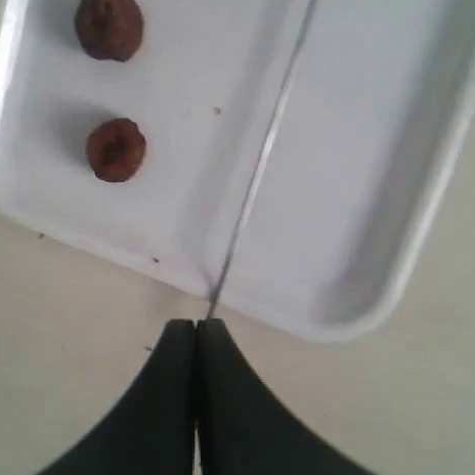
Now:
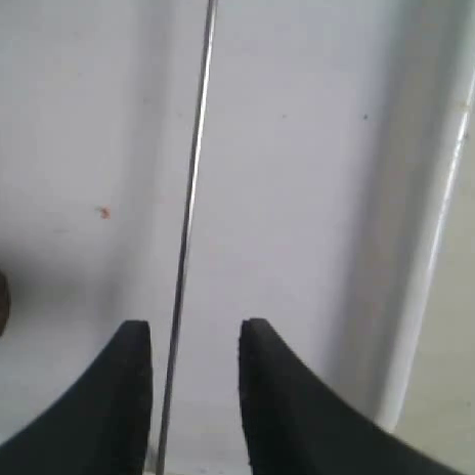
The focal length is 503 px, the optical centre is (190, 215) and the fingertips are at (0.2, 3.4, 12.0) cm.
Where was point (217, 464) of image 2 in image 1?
[258, 305]
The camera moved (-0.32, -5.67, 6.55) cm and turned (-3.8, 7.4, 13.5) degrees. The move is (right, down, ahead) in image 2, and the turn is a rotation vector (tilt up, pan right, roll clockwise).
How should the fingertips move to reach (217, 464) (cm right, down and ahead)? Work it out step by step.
Same point in image 1: (258, 305)
Lens distortion: small
Corrected for the turn = (258, 305) rotated by (3.8, -7.4, -13.5) degrees = (208, 260)
Disparity in y = 260 - 464 = -204 px
Pixels from centre = 260 - 215 = 45 px
Depth = (focal length · move down - pixels from centre · move ahead) / disparity = (503 · (-5.67) - 45 · 6.55) / (-204) = (-2852.01 - 294.75) / (-204) = -3146.76 / (-204) = 15.4 cm
Right of the camera = (x - centre x) · depth / focal length = (217 - 190) · 15.4 / 503 = 0.8 cm
Down from the camera = (y - centre y) · depth / focal length = (464 - 215) · 15.4 / 503 = 7.6 cm
From the fingertips = (right, down, depth) - fingertips = (0.8, 7.6, 15.4) - (0.2, 3.4, 12.0) = (0.6, 4.2, 3.4) cm
Would closing now pinch that exact spot? no
